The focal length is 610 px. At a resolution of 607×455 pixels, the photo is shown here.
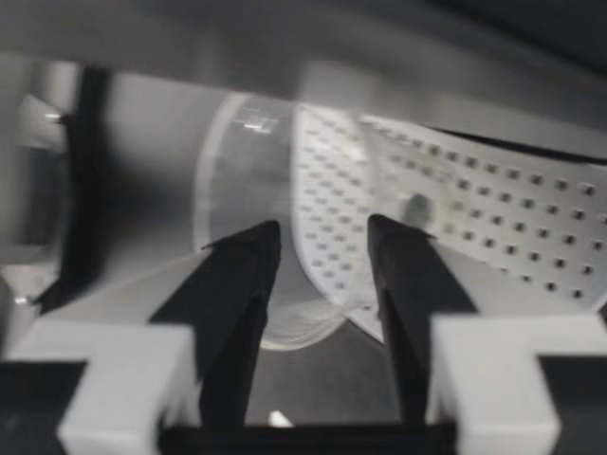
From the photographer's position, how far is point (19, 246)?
1.866ft

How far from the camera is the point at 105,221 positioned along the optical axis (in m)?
0.543

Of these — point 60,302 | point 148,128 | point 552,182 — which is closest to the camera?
point 552,182

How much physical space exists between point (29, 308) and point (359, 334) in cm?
48.3

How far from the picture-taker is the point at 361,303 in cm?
26.7

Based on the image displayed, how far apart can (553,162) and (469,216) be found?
0.122 ft

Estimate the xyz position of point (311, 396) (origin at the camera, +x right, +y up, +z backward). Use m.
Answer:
(0.006, -0.089, -0.336)

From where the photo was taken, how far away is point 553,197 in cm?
20.8

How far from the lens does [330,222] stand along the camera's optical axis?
0.285m

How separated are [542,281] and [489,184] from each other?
1.61 inches

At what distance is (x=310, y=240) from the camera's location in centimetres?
29.4

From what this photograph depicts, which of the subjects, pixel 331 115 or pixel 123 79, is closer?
pixel 331 115

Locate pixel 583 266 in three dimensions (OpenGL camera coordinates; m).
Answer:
(0.094, -0.010, -0.200)

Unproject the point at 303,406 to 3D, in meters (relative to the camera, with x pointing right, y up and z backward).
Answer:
(0.002, -0.095, -0.340)

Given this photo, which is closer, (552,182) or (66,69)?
(552,182)

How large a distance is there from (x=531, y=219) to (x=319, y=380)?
0.533 feet

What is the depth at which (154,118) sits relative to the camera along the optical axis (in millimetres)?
485

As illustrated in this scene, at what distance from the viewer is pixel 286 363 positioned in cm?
35.2

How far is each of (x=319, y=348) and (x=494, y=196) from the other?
0.146 m

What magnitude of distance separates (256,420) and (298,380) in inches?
1.83

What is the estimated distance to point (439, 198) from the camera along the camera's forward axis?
242 mm

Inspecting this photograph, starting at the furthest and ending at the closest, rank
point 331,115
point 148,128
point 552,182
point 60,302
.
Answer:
point 60,302 > point 148,128 > point 331,115 > point 552,182

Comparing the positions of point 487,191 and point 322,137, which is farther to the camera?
point 322,137
